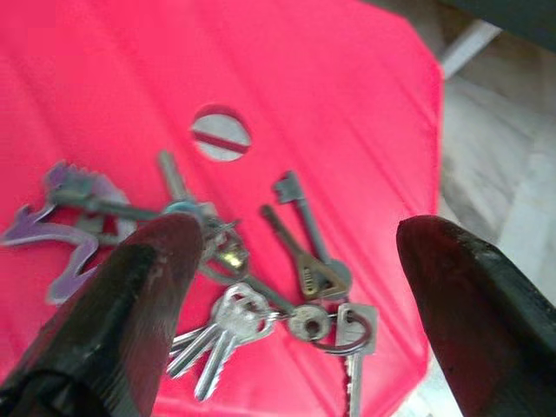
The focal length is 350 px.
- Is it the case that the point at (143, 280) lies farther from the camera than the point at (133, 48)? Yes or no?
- no
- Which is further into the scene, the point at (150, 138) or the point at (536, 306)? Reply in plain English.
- The point at (150, 138) sits farther back.
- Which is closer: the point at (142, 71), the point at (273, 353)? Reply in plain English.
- Pretty sure it's the point at (273, 353).
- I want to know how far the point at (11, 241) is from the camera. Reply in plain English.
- The camera is 13.2 centimetres from the point at (11, 241).
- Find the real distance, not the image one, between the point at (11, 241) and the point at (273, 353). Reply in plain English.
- 11.4 centimetres
